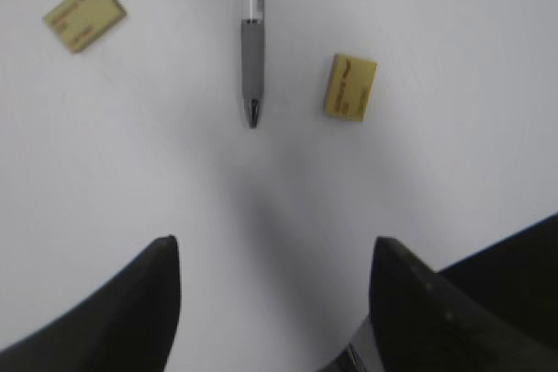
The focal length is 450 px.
<question>tool tip to the pen at [252, 47], in tool frame</question>
<answer>Should be 0.4 inches to the left, 1.6 inches up and 5.4 inches forward.</answer>
